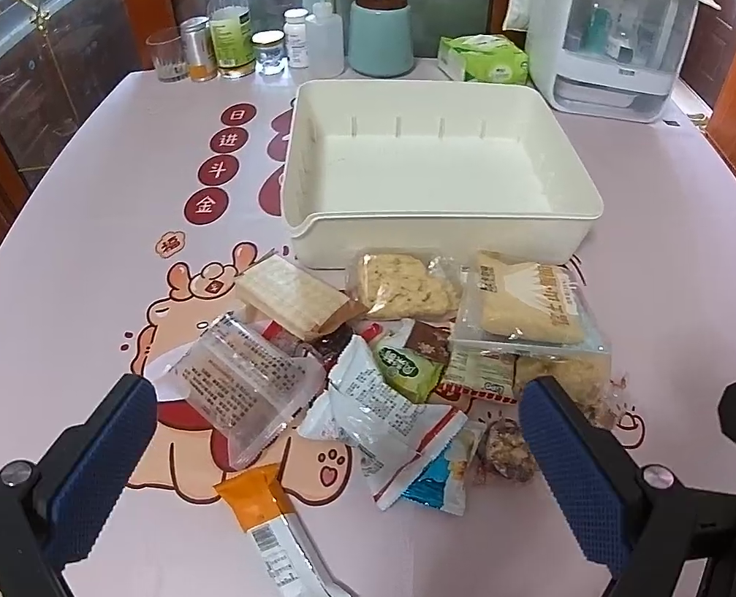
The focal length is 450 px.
How far into the scene is the white covered appliance at (606, 30), counting from the camera?
(A) 204.2 cm
(B) 52.8 cm
(C) 26.8 cm
(D) 103.8 cm
-> B
How far from the camera would you say the orange-ended bar at (278, 541) is?
(A) 12.4 cm
(B) 8.0 cm
(C) 29.3 cm
(D) 19.0 cm
-> C
How far back from the pink table at (80, 285) is the teal canister at (381, 33) along the optical axis?
(A) 39.9 cm
(B) 8.7 cm
(C) 18.6 cm
(D) 4.0 cm
-> C
distance camera the empty white bin at (438, 168)
(A) 15.7 cm
(B) 54.9 cm
(C) 102.8 cm
(D) 29.3 cm
-> B
Work out how far the surface at (188, 308) is from the green tissue pack at (486, 59).
(A) 34.2 cm
(B) 57.9 cm
-> B
depth from camera for the green tissue pack at (486, 59)
(A) 63.1 cm
(B) 12.6 cm
(C) 21.6 cm
(D) 36.9 cm
-> A
How far away does the surface at (129, 406) sit from the point where this was shot?
(A) 4.7 cm
(B) 9.2 cm
(C) 6.6 cm
(D) 3.3 cm
-> B
